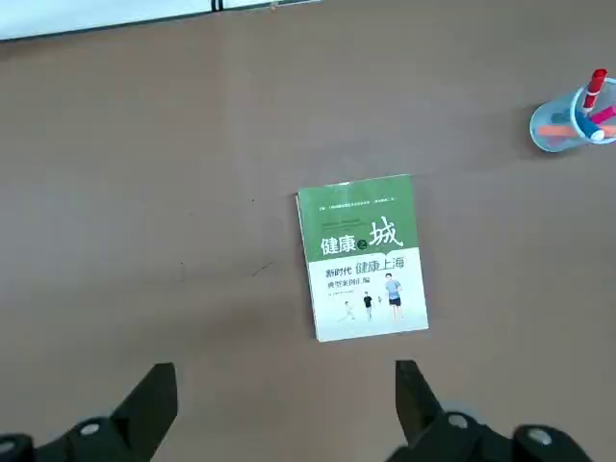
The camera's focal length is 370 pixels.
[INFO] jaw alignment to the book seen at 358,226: 8.2 cm to the right and 1.5 cm up.
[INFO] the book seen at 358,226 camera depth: 57.1 cm.
